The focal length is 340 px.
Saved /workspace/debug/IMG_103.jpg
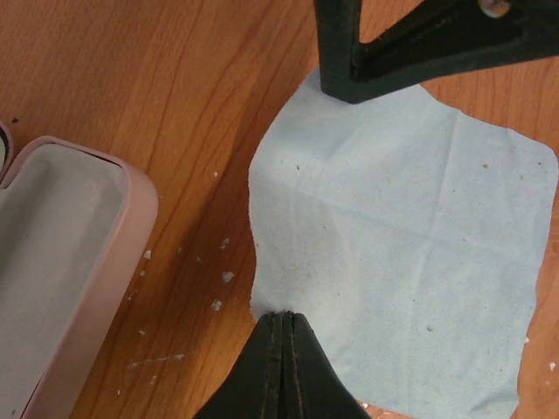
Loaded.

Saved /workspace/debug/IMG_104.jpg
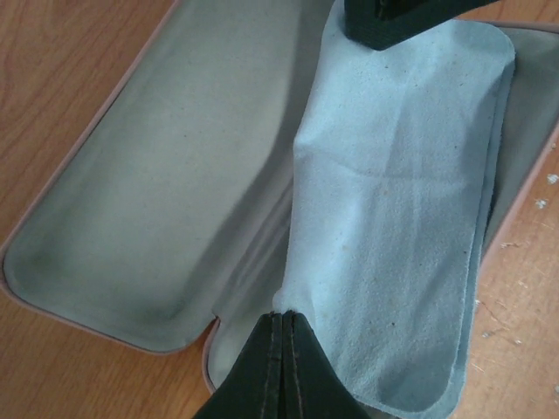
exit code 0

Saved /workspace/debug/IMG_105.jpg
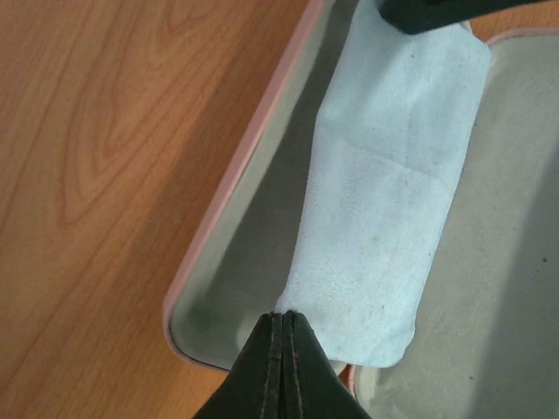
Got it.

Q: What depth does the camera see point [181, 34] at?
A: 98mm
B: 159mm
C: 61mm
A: B
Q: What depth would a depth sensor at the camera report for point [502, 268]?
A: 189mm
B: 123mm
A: B
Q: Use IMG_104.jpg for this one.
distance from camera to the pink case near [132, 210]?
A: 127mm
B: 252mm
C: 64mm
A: A
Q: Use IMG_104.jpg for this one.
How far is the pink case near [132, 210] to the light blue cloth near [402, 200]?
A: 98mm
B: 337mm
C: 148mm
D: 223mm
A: A
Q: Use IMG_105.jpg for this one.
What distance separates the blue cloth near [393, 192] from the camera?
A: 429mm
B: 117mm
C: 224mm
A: B
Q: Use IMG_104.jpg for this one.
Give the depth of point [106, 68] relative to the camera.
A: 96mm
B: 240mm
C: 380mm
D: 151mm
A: D
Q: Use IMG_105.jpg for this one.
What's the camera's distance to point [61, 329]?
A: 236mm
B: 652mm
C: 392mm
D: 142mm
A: D
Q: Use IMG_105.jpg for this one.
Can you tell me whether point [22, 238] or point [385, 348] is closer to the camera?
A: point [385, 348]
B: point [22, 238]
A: A
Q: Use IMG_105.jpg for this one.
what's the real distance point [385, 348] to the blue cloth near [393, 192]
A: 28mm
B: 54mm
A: B
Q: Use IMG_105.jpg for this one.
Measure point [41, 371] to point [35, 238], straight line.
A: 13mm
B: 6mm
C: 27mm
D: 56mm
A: D
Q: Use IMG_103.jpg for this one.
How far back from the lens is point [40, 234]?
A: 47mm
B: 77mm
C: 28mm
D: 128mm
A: D
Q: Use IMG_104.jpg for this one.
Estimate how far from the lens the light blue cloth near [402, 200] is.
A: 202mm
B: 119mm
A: B
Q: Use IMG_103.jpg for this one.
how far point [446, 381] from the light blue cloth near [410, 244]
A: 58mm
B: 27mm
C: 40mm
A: A
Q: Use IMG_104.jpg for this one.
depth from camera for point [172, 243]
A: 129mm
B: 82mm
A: A
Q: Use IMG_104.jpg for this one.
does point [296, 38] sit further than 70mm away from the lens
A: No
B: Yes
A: B
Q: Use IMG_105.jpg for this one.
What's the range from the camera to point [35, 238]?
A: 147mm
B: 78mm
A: A
